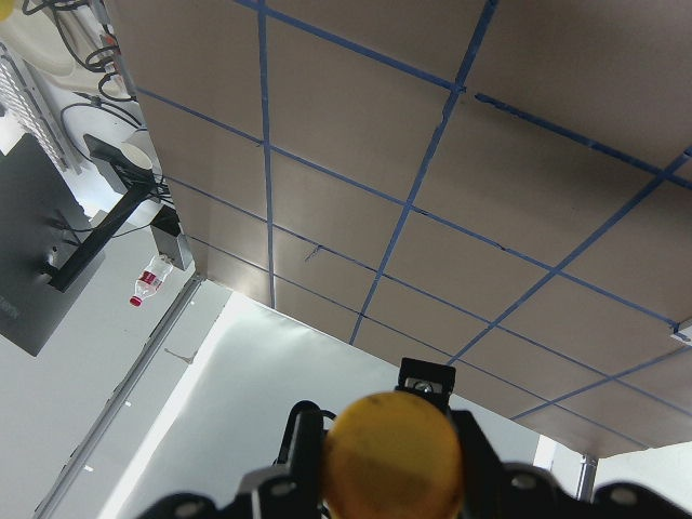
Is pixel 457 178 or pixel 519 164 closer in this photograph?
pixel 519 164

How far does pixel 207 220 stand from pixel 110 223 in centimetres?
26.1

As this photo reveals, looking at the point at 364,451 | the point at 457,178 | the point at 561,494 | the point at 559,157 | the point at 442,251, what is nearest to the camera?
the point at 561,494

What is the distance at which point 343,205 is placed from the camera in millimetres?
830

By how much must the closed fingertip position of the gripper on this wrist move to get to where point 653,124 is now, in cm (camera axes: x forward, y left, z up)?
(33.1, -28.9, 19.2)

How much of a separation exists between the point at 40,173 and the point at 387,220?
0.708 m

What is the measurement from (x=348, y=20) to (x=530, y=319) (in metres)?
0.607

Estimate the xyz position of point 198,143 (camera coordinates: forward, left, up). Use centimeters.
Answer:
(83.8, 24.9, 19.7)

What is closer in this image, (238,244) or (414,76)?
(414,76)

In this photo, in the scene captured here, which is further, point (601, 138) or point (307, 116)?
point (307, 116)

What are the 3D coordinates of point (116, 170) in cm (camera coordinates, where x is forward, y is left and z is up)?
(119.7, 55.1, 21.7)

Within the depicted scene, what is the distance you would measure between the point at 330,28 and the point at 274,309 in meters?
0.944

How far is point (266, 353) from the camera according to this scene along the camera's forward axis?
2431 mm

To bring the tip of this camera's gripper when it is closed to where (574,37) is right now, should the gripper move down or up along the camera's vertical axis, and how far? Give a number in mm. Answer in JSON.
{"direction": "up", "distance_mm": 260}

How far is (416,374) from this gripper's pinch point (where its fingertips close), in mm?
86

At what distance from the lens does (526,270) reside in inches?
30.70

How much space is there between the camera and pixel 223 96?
0.712 metres

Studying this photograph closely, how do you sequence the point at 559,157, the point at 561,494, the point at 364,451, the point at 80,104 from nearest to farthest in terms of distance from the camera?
1. the point at 561,494
2. the point at 364,451
3. the point at 559,157
4. the point at 80,104

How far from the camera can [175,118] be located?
0.803 m

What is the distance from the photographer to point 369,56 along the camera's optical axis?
0.560 meters

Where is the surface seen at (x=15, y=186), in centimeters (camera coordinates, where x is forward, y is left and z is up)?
(94.2, 62.5, 14.1)

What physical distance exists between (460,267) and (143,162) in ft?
2.115

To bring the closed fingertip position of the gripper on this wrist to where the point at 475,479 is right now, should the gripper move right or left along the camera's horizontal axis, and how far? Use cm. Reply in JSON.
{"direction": "right", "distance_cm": 1.9}

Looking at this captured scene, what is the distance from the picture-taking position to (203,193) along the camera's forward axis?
98.3 cm

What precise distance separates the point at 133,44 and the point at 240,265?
24.09 inches

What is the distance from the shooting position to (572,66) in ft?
1.564

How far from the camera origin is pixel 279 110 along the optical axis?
0.696 metres
